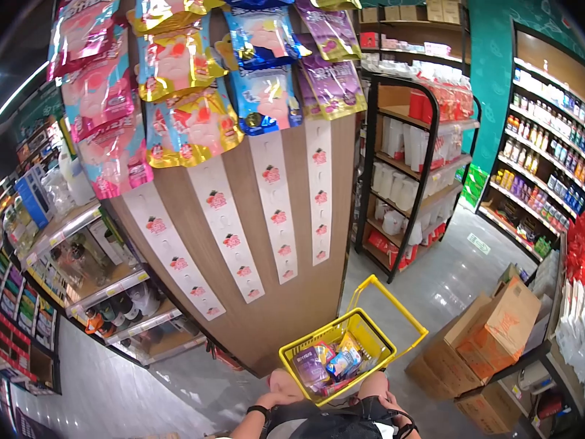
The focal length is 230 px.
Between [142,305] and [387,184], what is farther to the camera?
[387,184]

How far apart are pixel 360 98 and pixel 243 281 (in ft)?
1.587

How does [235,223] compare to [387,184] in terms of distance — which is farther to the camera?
[387,184]

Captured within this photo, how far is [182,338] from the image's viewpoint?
49.52 inches

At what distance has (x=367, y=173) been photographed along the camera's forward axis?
1.347 metres

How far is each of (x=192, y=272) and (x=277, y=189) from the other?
25.3 centimetres

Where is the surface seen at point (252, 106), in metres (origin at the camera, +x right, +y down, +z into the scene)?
(-0.056, -0.159, 0.284)

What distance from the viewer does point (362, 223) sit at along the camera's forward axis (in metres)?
1.648

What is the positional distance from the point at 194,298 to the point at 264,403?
337 millimetres

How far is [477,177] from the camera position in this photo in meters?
1.955

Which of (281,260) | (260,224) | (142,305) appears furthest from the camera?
(142,305)

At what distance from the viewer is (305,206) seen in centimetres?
51.7

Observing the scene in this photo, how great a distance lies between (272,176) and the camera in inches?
16.79

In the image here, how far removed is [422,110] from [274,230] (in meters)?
0.896

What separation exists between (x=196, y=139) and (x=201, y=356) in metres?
1.458

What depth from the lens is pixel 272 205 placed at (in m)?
0.461

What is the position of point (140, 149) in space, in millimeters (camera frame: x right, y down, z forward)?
(-219, -103, 260)

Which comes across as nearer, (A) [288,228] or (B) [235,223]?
(B) [235,223]

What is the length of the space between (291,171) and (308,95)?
6.29 inches

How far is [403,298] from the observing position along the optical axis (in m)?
1.668

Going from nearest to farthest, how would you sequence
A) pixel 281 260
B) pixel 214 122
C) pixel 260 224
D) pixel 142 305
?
pixel 214 122 < pixel 260 224 < pixel 281 260 < pixel 142 305

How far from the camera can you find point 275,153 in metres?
0.403

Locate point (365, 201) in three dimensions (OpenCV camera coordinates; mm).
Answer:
(514, -133, 1534)
